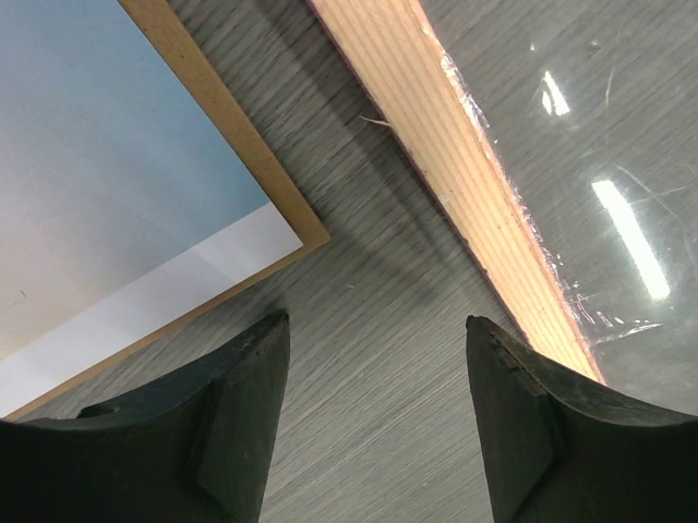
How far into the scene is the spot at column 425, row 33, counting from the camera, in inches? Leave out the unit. 4.1
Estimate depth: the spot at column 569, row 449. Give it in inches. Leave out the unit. 2.5
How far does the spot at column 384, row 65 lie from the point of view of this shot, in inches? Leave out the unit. 4.1
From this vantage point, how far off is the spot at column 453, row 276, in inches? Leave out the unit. 6.1
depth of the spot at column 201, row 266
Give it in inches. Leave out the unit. 5.0
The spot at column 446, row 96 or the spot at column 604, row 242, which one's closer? spot at column 446, row 96
